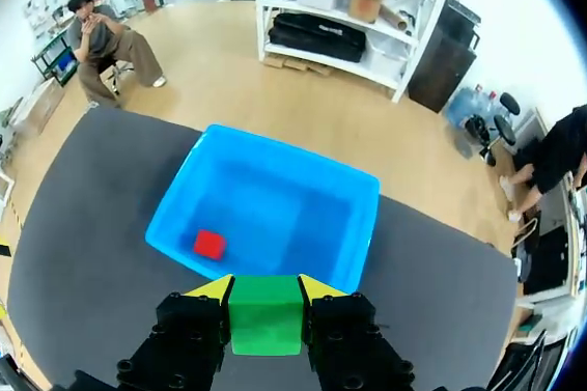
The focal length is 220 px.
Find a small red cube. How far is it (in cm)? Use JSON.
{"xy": [210, 245], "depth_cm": 24.7}
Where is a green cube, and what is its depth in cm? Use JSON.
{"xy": [266, 305], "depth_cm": 8.9}
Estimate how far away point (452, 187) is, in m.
1.096
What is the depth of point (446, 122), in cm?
130.5
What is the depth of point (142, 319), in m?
0.236
